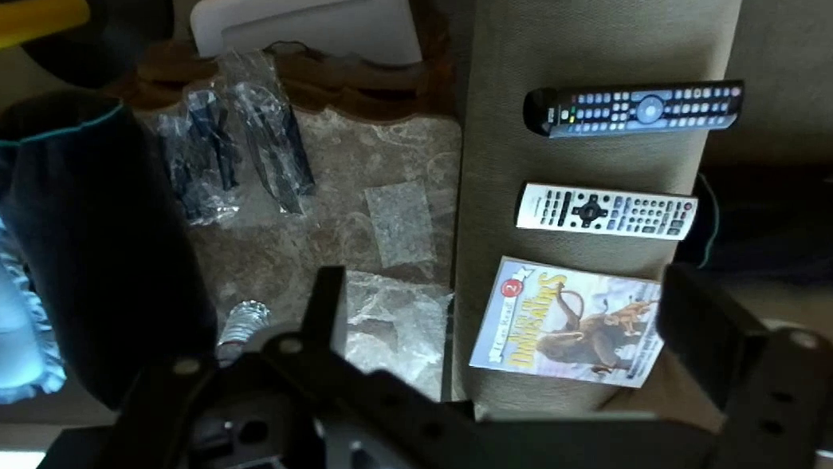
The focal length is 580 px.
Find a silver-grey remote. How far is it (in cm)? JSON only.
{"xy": [606, 211], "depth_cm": 61.5}
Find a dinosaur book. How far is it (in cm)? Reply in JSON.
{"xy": [573, 322], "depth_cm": 69.1}
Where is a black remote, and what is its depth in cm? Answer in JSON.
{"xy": [637, 109], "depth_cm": 56.1}
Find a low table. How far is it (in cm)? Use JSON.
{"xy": [330, 151], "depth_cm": 76.4}
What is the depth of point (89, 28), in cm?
122.6
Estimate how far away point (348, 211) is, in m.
0.80
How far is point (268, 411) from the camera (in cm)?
11.2
